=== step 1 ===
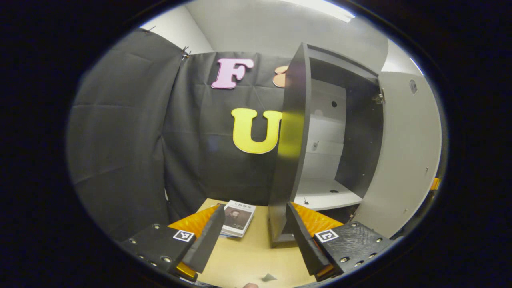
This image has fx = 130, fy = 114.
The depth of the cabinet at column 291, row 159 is 370 millimeters.
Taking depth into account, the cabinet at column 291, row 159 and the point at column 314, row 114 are 364 millimeters apart.
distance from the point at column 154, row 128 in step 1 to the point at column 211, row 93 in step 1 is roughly 485 millimeters
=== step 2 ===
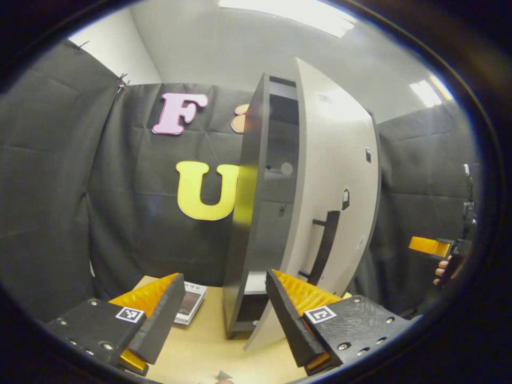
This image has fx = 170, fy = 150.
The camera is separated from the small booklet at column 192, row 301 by 486 millimeters.
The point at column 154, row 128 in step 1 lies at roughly 637 millimeters from the camera.
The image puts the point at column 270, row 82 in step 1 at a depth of 821 millimeters.
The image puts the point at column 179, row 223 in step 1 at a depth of 84 millimeters.
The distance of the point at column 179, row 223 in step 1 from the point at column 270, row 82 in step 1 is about 975 millimeters.
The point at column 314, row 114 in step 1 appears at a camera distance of 581 millimeters.
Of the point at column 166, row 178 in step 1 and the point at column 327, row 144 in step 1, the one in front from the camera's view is the point at column 327, row 144 in step 1.
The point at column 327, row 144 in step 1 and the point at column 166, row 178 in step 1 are 1086 millimeters apart.
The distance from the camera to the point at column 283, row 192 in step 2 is 669 millimeters.
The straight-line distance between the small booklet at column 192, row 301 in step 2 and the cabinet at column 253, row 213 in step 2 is 506 millimeters.
